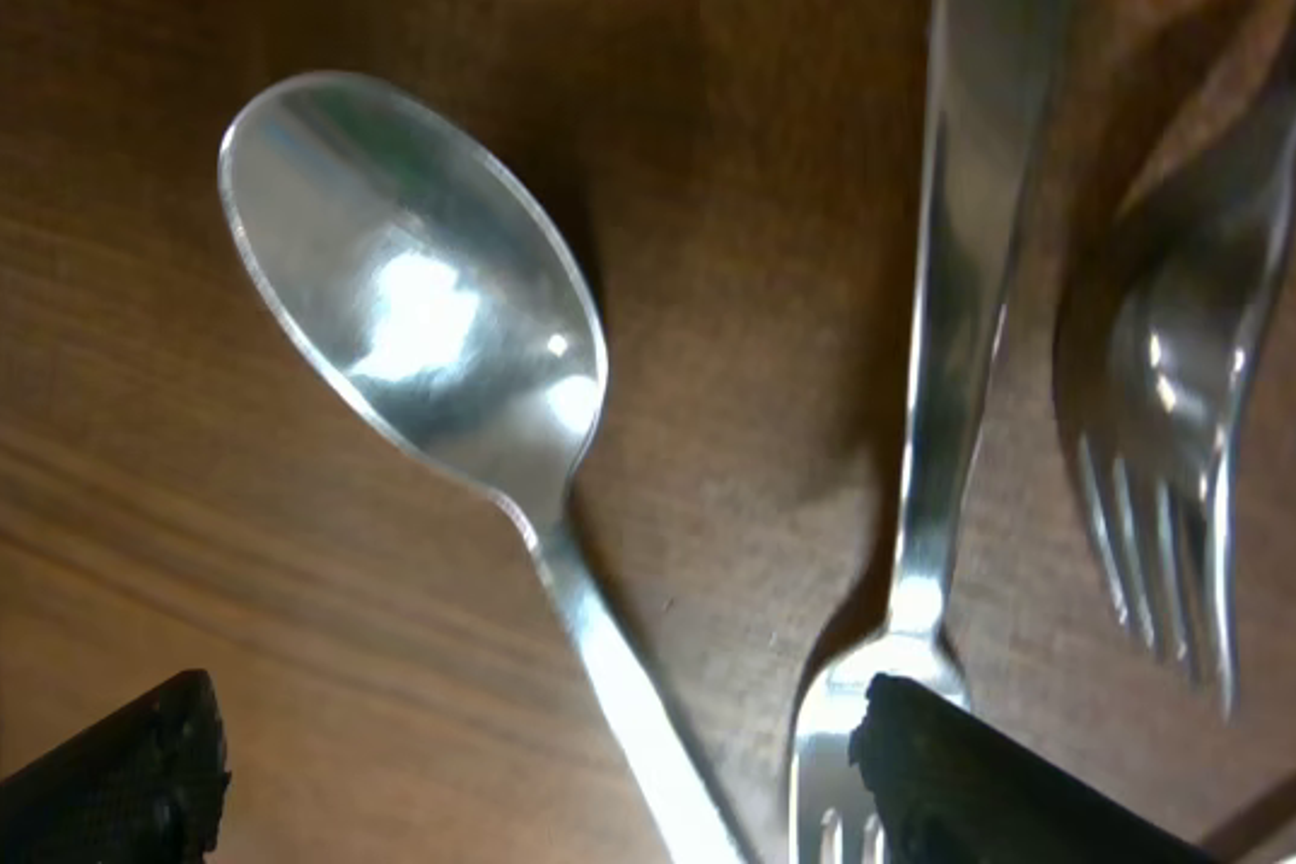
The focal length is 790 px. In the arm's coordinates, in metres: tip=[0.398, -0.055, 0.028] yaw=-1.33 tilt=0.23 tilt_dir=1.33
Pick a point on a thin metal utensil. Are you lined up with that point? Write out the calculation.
Thin metal utensil: pixel (1169, 300)
Spot straight below the gripper: (583, 569)
Offset right in the image ≈ 0.074 m
Offset up in the image ≈ 0.048 m
Image right, in the arm's axes = (cos(yaw), sin(yaw)) = (cos(-1.33), sin(-1.33)) = (0.238, -0.971)
Image up, in the arm's axes = (-sin(yaw), cos(yaw)) = (0.971, 0.238)
Move = offset right * image right + offset up * image up = 0.074 * (0.238, -0.971) + 0.048 * (0.971, 0.238) = (0.064, -0.060) m
New position = tip + move = (0.398, -0.055) + (0.064, -0.060) = (0.462, -0.115) m
Distance to move = sqrt(0.064^2 + (-0.060)^2) = 0.088 m
Lined up (within 0.02 m)? 0.088 >= 0.02, so no
